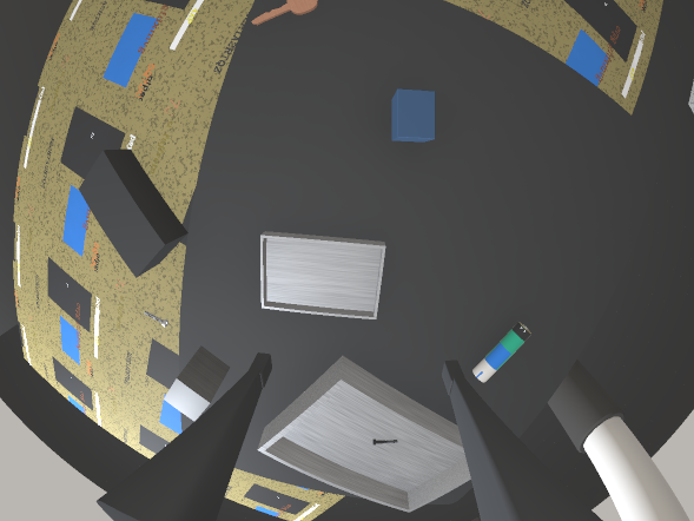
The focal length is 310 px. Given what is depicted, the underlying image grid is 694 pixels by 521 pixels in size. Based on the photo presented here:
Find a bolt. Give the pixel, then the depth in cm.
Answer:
[157, 318], 27.0 cm

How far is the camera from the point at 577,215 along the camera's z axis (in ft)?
0.73

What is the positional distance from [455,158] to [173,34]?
263 mm

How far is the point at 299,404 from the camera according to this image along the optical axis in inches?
10.85

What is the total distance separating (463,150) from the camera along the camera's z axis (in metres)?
0.21

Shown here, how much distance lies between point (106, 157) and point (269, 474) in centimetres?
41.6

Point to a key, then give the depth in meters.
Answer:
[293, 5], 0.179 meters

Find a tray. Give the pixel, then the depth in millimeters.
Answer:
[321, 275], 247 millimeters

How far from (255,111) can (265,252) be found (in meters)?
0.11

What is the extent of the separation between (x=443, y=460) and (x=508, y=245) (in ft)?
0.91

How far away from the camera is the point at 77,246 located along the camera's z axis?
0.838 feet

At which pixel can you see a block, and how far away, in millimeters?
(412, 116), 176 millimeters

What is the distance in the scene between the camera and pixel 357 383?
0.828 ft

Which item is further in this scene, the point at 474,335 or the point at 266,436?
the point at 266,436

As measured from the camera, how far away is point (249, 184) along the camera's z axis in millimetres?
229

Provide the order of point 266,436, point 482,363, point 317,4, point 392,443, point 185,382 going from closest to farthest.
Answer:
point 317,4 < point 185,382 < point 482,363 < point 266,436 < point 392,443

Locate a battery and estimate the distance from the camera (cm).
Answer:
(502, 351), 25.1 cm

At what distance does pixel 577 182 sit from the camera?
21.5cm

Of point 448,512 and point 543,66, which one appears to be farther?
point 448,512

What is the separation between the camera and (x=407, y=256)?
243mm

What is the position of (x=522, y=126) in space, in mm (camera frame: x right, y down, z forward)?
(140, -107, 205)

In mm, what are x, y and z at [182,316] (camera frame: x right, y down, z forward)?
(-161, 55, 270)
